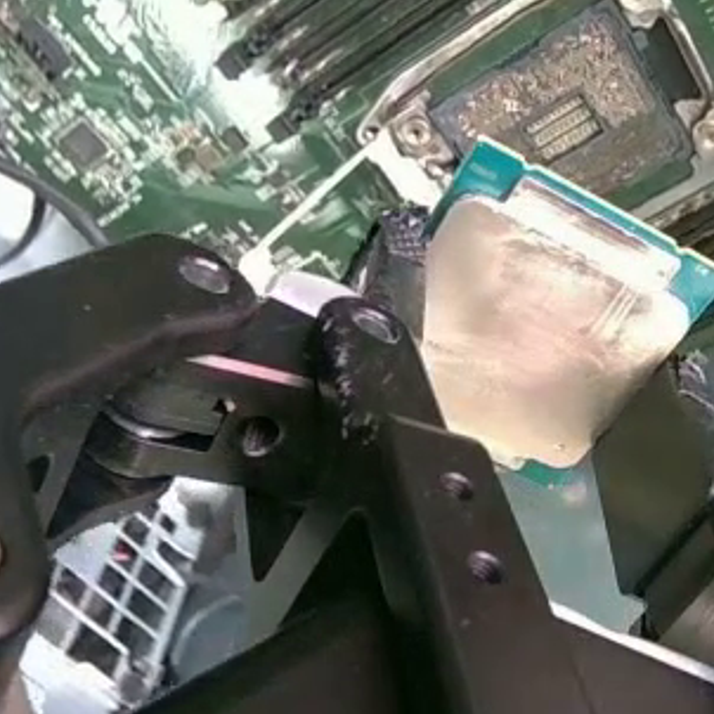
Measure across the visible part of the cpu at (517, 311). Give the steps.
True size ≈ 4.1 cm
Edges: (424, 258), (642, 382)
Size in the image = √((642 − 424)² + (382 − 258)²) = 251 px
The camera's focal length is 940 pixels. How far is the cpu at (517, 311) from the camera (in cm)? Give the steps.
Distance from the camera = focal length × true size / size in the image = 940 × 4.1 / 251 = 15.4 cm
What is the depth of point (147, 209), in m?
0.287
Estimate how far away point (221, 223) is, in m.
0.289
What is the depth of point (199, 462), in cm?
10.4
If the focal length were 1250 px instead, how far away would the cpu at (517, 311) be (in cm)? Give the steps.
Distance from the camera = focal length × true size / size in the image = 1250 × 4.1 / 251 = 20.4 cm
